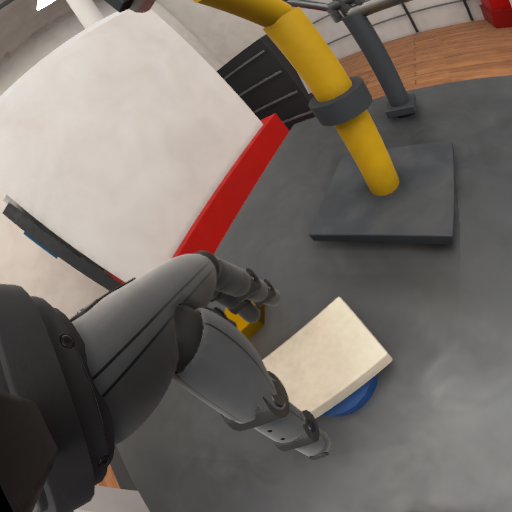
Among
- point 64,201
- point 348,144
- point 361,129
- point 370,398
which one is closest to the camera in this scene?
point 370,398

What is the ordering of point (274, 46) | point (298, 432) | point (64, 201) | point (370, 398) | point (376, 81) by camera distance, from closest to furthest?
point (298, 432) < point (370, 398) < point (64, 201) < point (274, 46) < point (376, 81)

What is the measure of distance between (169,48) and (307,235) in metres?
1.714

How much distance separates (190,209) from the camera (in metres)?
1.461

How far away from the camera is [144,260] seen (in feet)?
4.253

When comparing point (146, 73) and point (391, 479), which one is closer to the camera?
point (391, 479)

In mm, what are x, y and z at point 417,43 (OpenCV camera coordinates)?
(2251, -2962, 2259)

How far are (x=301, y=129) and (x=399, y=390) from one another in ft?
1.770

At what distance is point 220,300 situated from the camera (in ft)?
0.640

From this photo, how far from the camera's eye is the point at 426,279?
19.2 centimetres

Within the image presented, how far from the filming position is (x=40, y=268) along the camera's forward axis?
3.077 meters

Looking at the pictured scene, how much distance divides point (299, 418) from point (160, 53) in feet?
6.053

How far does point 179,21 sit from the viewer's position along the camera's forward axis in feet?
13.366

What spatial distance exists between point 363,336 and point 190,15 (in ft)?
21.937

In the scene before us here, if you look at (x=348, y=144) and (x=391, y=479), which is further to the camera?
(x=348, y=144)

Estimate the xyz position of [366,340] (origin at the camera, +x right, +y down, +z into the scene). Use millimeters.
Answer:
(76, 58, 163)

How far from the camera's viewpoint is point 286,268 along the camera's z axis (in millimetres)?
317

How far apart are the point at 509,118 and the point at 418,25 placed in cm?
463.0

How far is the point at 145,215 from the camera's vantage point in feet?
4.218

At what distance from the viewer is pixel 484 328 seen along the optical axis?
136 millimetres

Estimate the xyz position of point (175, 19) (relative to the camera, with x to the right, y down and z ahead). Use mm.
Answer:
(-1845, -5421, 4014)

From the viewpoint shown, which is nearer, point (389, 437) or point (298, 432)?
point (298, 432)

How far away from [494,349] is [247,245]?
0.345m
